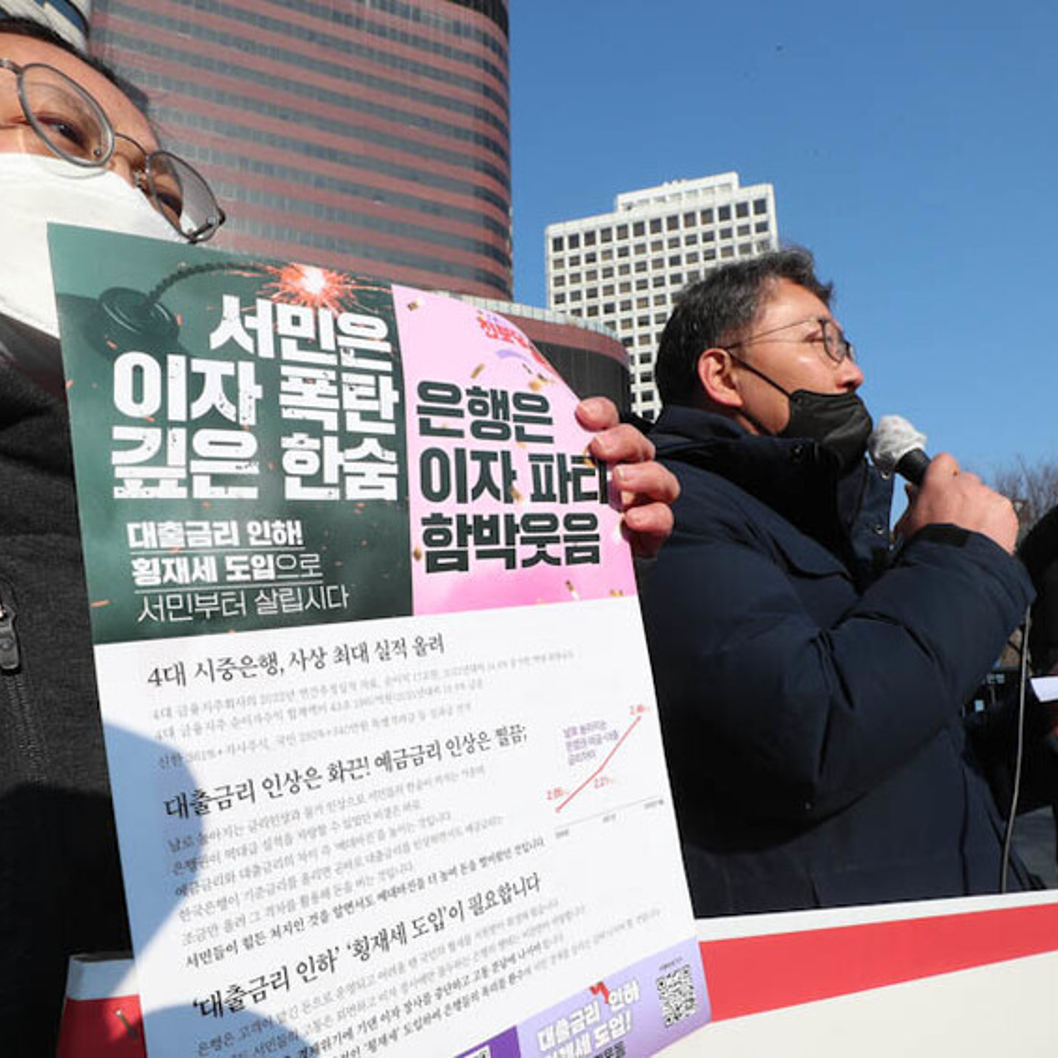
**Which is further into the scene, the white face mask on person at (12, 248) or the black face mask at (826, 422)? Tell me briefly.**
My answer is the black face mask.

